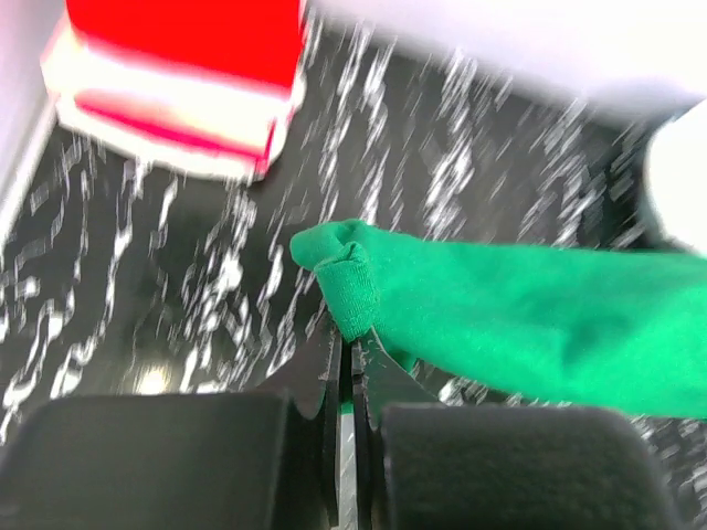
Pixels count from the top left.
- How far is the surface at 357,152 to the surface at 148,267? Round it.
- 31 cm
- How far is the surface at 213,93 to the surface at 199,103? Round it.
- 2 cm
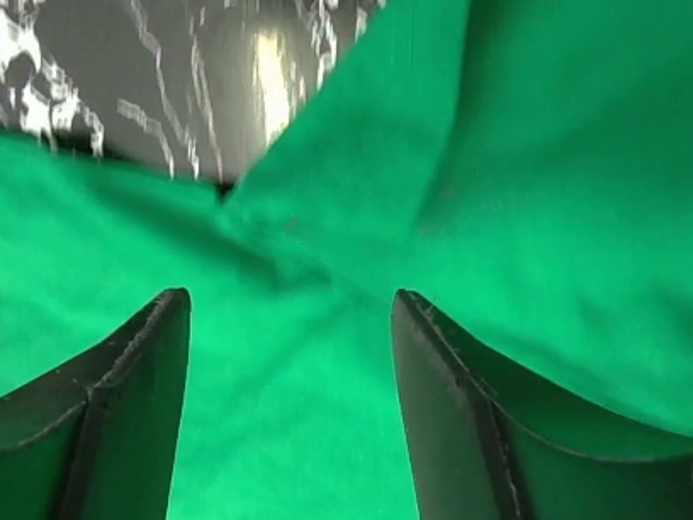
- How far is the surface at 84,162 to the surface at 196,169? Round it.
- 6 cm
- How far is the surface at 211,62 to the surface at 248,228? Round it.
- 6 cm
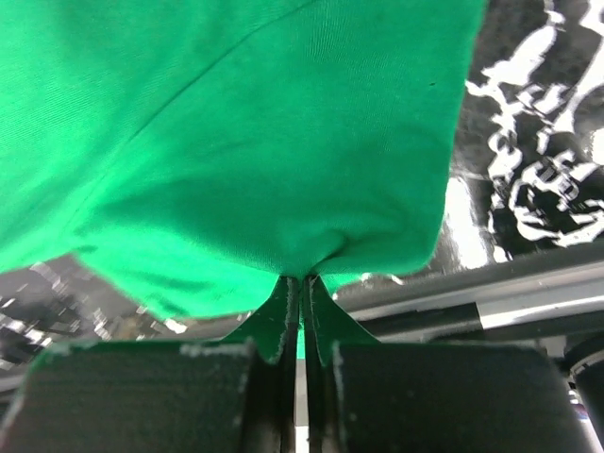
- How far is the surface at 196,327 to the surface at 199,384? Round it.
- 21 cm
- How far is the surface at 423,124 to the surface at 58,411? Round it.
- 12 cm
